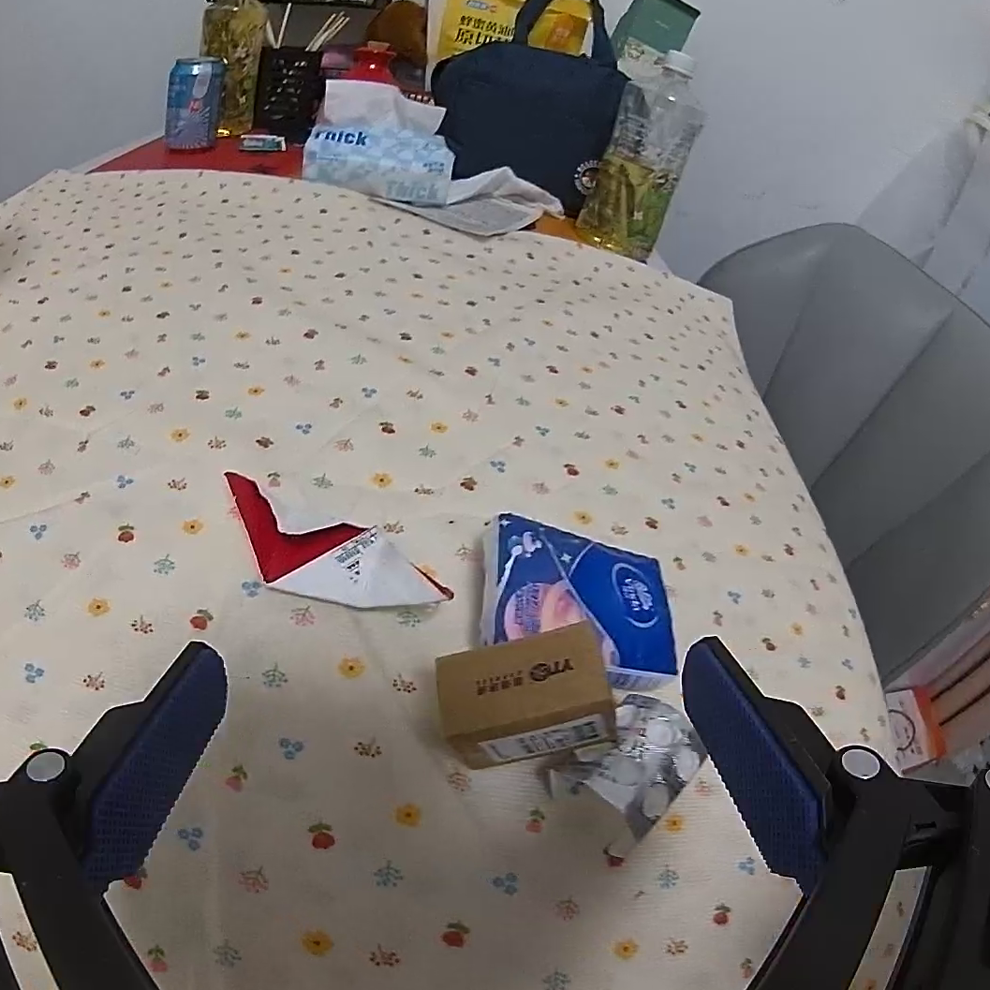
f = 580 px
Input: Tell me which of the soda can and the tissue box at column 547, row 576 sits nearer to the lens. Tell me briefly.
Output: Should be the tissue box.
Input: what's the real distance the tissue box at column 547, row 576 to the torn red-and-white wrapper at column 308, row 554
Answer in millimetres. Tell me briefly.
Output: Approximately 81 mm.
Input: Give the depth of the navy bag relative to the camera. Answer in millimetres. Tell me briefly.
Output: About 516 mm from the camera.
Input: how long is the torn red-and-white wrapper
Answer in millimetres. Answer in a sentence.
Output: My estimate is 72 mm.
